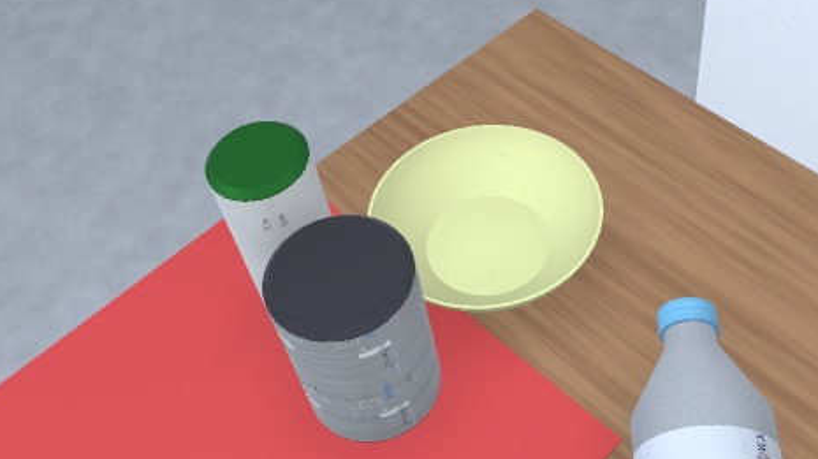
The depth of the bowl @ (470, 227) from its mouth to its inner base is 0.032m.
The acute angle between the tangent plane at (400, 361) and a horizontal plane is 90 deg.
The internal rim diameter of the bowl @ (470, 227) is 0.132m.
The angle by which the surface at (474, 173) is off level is 41 deg.
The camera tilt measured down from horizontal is 51 deg.
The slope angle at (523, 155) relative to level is 50 deg.
